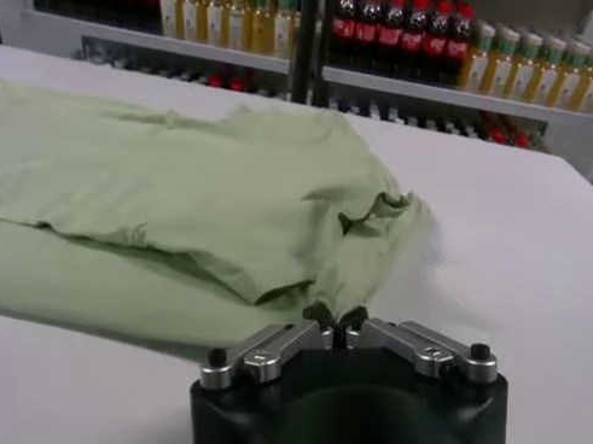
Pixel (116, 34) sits 129.7 centimetres from the camera.
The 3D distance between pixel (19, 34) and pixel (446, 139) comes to 146.5 centimetres.
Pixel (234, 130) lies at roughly 47.1 centimetres from the camera.
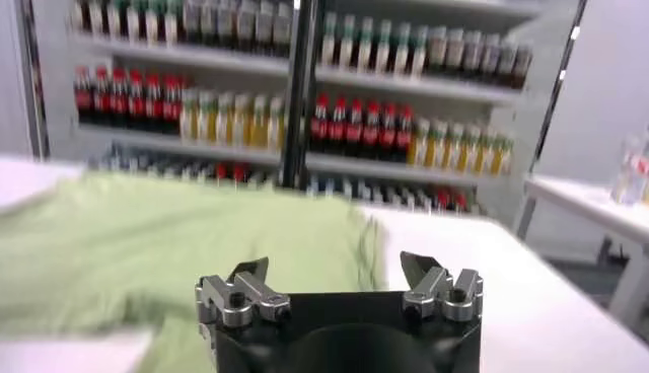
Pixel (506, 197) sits 153.3 centimetres from the camera.
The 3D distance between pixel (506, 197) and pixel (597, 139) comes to 98.8 centimetres.
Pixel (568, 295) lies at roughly 36.4 centimetres from the camera.
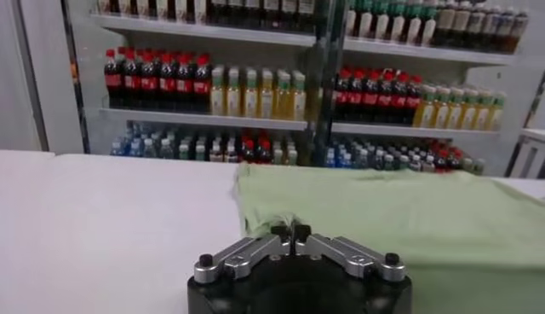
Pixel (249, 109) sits 123.0 centimetres from the camera.
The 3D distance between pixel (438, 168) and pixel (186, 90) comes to 126.5 centimetres.
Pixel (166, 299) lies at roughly 26.8 centimetres from the camera.
